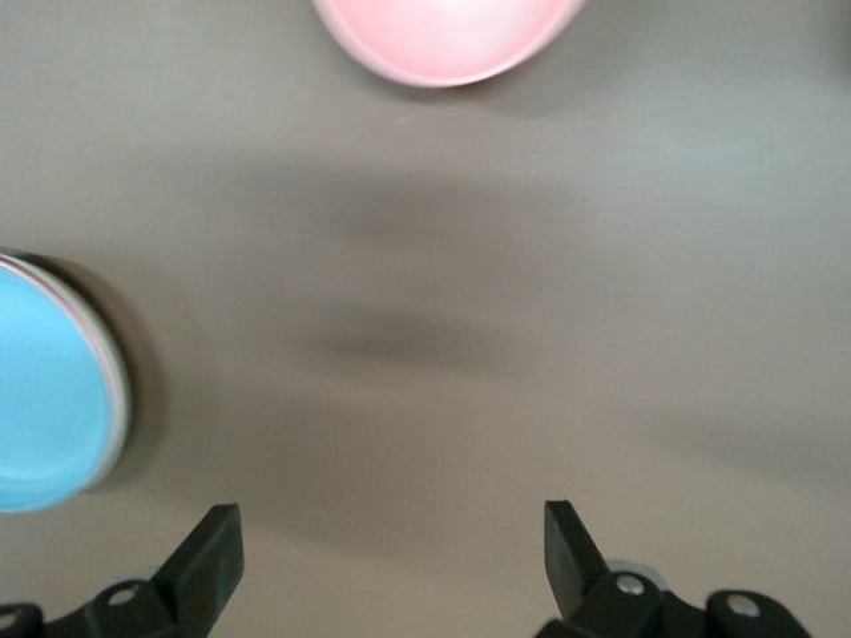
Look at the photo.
Q: Still short of the blue plate at [41, 399] after the jaws advance 50 centimetres straight ahead? Yes or no?
A: no
Q: Is the blue plate at [41, 399] left or right of the gripper, and by how much? Report lengths in cm.
A: left: 28.5 centimetres
